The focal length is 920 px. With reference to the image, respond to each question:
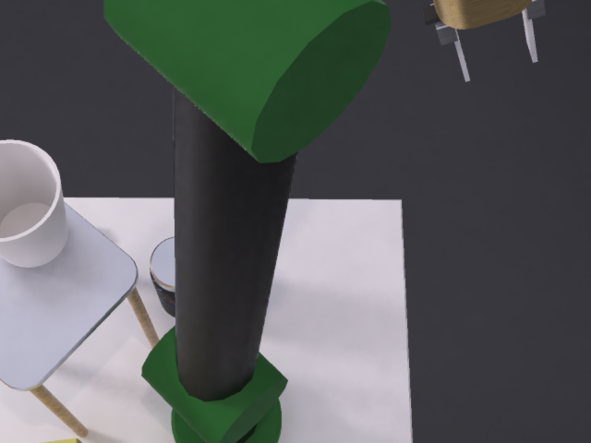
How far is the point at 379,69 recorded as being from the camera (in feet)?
6.906

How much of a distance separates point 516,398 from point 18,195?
4.125 feet

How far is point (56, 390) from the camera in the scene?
1008mm

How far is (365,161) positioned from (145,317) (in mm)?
1167

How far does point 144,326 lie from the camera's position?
3.032ft

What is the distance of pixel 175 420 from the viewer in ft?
3.151

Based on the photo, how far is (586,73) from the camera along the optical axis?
210.5 centimetres

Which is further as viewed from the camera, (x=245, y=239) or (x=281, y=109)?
(x=245, y=239)

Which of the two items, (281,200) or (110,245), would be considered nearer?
(281,200)

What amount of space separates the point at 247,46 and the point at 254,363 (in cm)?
41.5

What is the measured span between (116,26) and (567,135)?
69.51 inches

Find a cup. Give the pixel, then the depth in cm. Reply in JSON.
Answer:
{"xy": [10, 201], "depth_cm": 80.6}

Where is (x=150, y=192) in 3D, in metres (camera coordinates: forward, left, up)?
(1.975, 0.311, 0.062)

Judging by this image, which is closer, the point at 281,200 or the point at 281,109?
the point at 281,109

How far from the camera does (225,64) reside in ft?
1.235

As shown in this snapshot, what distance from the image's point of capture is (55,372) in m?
1.016

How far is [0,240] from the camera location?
0.711m

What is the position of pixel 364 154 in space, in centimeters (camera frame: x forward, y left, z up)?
(201.5, -15.1, 14.7)
